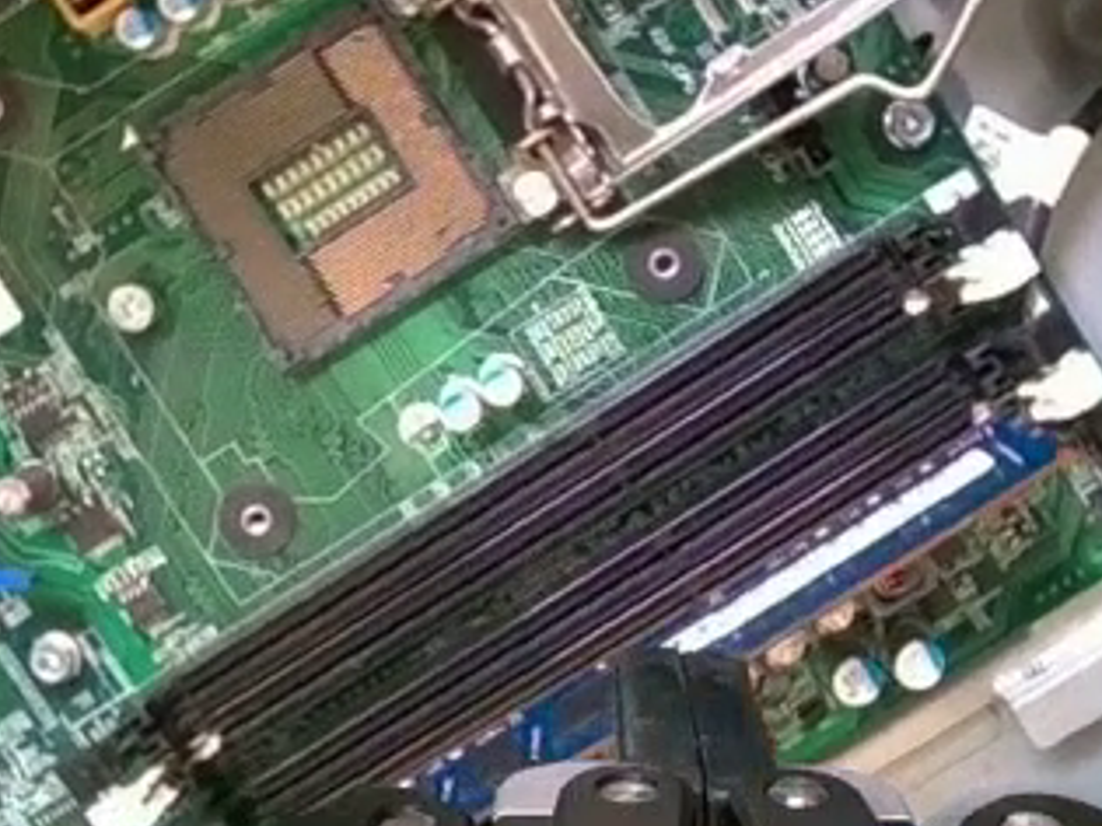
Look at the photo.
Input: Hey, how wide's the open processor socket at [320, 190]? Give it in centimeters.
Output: 3.9 cm
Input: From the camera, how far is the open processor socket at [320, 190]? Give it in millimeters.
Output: 212 mm
